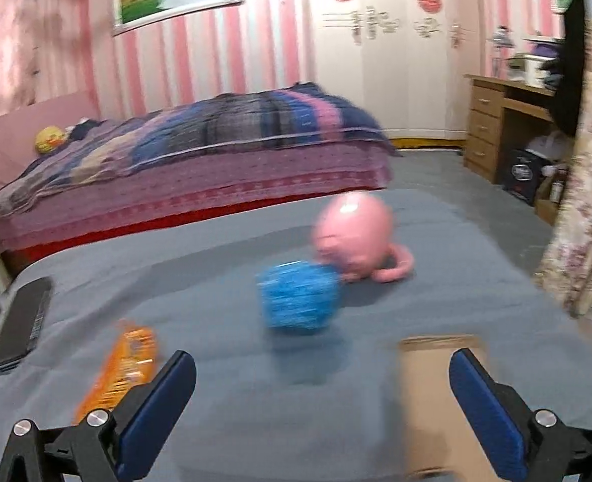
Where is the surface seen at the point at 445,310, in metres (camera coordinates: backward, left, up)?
(-0.258, -0.137, -0.062)

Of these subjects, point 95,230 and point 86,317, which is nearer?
point 86,317

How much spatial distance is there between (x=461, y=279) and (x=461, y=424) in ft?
0.54

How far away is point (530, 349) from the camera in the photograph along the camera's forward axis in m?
0.20

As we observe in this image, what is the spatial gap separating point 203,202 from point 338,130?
583 mm

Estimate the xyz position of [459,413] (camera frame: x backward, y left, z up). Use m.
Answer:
(-0.171, -0.113, -0.119)

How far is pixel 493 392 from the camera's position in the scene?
0.07 m

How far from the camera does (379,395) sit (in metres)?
0.20

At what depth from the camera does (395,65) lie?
86.04 inches

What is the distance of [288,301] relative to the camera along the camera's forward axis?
0.781 ft

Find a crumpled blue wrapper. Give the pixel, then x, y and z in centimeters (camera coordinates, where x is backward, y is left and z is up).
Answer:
(298, 301), at (-23.8, -0.2, -4.6)

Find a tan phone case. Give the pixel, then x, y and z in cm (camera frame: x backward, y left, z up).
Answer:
(447, 420), at (-16.9, -10.3, -12.2)

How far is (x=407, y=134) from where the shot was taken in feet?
8.16

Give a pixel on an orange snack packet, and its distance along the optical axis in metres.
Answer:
(121, 376), 0.219 metres

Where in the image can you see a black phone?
(20, 321)

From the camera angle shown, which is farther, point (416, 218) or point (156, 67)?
point (156, 67)

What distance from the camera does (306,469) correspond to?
156 mm

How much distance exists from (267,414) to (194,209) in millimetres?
1098

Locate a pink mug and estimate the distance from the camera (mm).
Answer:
[356, 238], 286 mm

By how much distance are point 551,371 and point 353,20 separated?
2597 mm

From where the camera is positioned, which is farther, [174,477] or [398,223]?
[398,223]

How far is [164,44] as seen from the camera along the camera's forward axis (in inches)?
94.05

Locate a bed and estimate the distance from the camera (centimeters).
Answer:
[190, 162], 110.3 centimeters
